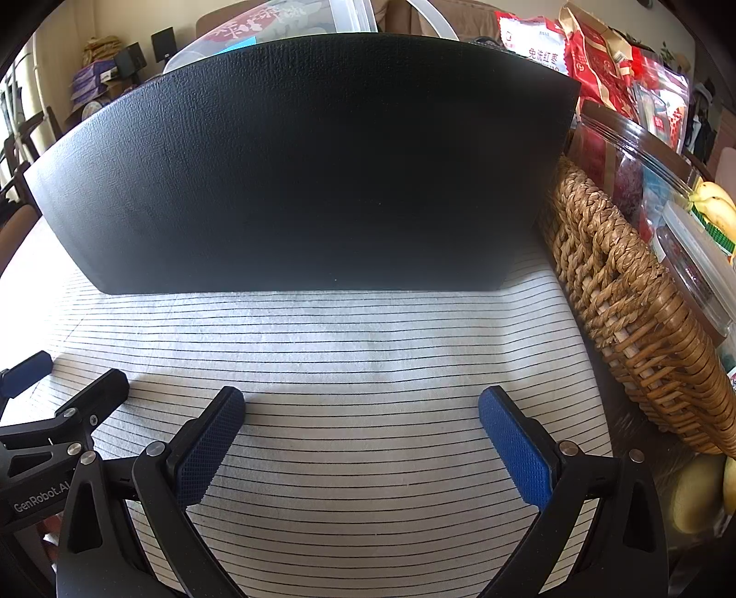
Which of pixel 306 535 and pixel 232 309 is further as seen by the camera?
pixel 232 309

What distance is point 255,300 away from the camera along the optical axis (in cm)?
13.9

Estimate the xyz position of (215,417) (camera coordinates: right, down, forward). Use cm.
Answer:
(-5.0, 3.9, 8.3)

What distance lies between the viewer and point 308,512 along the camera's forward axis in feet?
0.270

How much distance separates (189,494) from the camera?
56 mm

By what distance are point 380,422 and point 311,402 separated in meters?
0.029

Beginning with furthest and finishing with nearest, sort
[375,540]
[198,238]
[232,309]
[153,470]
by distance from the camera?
1. [232,309]
2. [198,238]
3. [375,540]
4. [153,470]

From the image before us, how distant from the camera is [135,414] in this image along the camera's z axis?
100 millimetres

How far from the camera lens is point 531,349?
11.6 cm

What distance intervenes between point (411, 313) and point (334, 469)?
0.257 ft

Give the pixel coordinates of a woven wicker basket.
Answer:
(635, 299)

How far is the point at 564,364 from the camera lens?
108 mm

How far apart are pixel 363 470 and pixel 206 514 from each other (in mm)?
68

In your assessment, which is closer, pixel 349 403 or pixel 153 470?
pixel 153 470

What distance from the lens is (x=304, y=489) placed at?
88 mm

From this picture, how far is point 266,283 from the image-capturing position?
0.136m

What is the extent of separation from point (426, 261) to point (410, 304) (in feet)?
0.081

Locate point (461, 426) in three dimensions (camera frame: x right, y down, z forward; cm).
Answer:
(3.9, 4.8, 10.1)
